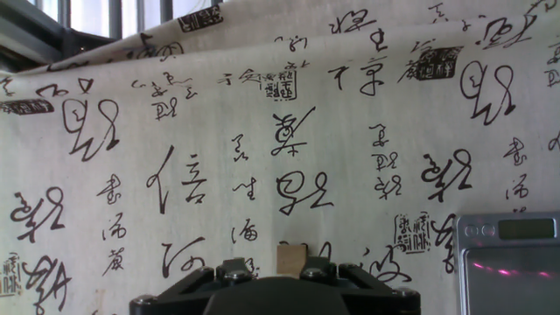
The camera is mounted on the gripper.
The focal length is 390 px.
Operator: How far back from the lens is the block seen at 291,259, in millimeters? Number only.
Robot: 273
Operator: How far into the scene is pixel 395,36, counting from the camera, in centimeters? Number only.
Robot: 26.8
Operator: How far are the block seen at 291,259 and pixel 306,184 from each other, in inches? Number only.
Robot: 2.2
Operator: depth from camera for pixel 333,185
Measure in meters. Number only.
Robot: 0.295
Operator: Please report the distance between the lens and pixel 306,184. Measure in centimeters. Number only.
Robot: 29.5
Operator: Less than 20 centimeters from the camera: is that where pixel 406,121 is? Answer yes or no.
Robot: No
